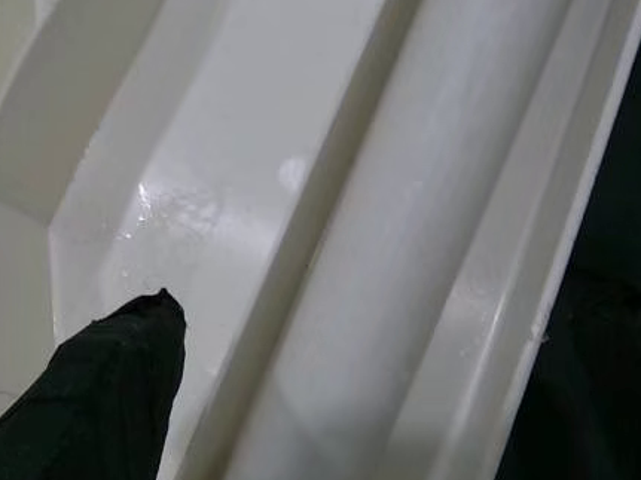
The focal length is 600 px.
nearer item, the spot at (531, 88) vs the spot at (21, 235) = The spot at (531, 88).
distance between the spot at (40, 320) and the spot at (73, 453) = 9.9 centimeters.
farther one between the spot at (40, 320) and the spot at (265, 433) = The spot at (40, 320).
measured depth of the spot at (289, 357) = 13.0 centimeters.
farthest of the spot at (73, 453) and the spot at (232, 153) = The spot at (232, 153).
